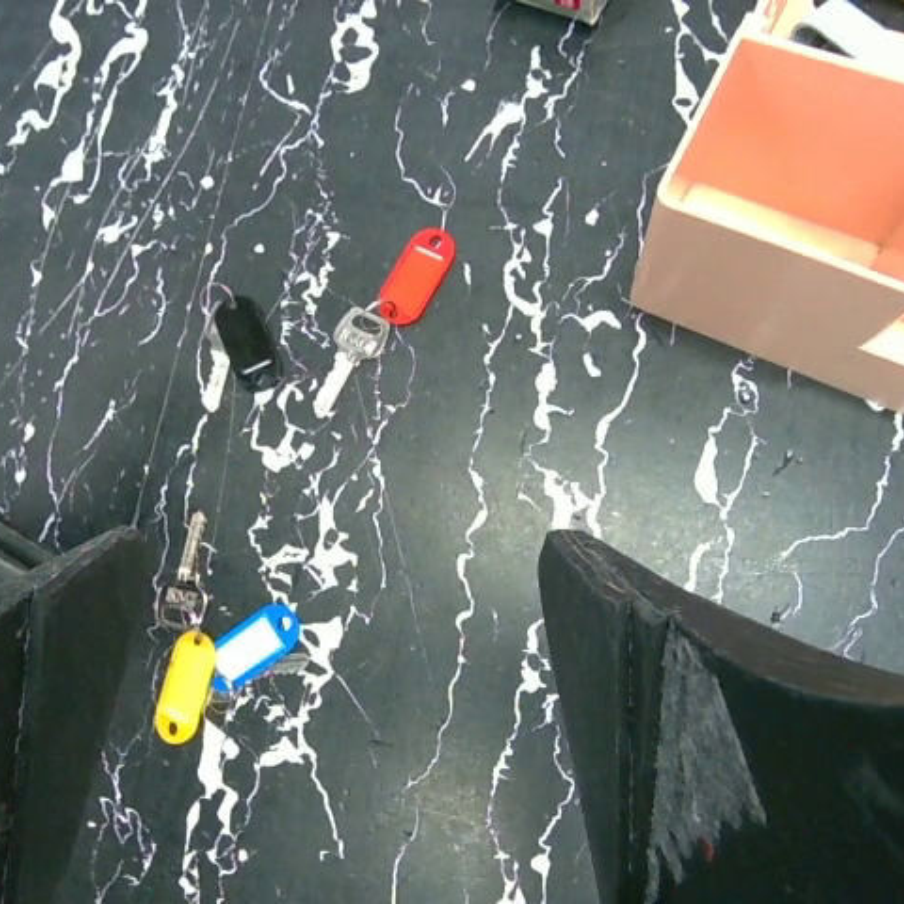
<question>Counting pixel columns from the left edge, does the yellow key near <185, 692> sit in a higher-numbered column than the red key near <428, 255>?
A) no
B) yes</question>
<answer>A</answer>
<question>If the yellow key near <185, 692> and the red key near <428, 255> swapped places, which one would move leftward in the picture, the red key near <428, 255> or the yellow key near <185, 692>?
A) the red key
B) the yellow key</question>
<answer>A</answer>
